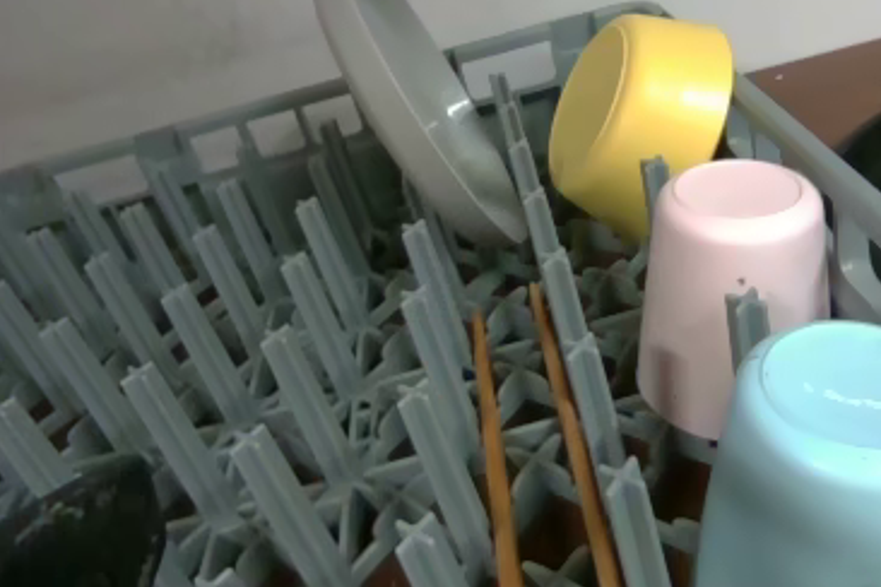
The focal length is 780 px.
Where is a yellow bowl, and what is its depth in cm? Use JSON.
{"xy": [643, 107], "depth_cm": 35.4}
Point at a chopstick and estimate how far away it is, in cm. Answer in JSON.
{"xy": [499, 489], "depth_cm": 28.9}
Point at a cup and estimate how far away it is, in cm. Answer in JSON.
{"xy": [850, 400], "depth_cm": 18.1}
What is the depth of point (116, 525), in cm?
8.6
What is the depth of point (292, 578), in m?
0.287
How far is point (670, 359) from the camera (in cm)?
28.6
